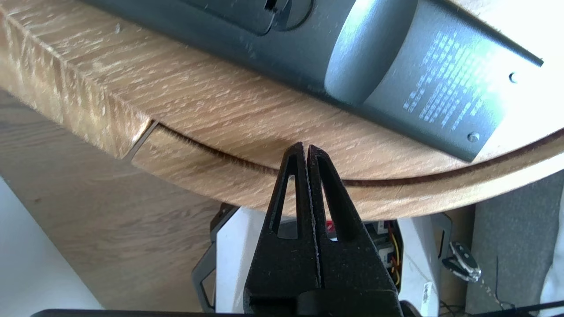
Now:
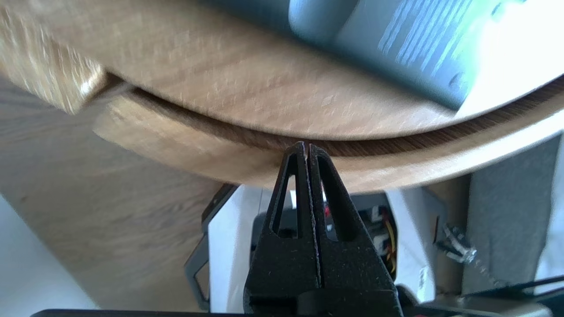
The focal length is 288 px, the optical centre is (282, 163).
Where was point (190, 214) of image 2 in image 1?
[197, 220]
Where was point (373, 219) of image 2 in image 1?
[379, 231]
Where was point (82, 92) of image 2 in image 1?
[132, 141]
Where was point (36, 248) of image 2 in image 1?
[46, 249]
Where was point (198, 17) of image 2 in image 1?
[239, 72]
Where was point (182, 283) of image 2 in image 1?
[186, 288]
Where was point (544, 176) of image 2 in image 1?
[552, 196]
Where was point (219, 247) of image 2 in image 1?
[226, 255]
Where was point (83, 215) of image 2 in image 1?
[93, 218]
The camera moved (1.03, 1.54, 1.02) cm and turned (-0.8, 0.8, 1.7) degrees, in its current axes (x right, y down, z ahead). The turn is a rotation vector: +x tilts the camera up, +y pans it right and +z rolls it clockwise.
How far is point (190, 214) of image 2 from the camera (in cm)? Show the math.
Same point in image 1: (197, 220)
Lens distortion: small
Without the rotation = (197, 220) rotated by (0.8, -0.8, -1.7) degrees = (195, 219)
Parallax in x = 195 - 190 = 5 px, too small to triangulate
Depth ~ 79.1 cm
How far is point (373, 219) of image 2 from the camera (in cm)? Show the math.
Same point in image 1: (379, 231)
Lens distortion: small
Without the rotation = (379, 231) rotated by (0.8, -0.8, -1.7) degrees = (376, 224)
Parallax in y = 224 - 219 = 5 px, too small to triangulate
Depth ~ 69.0 cm
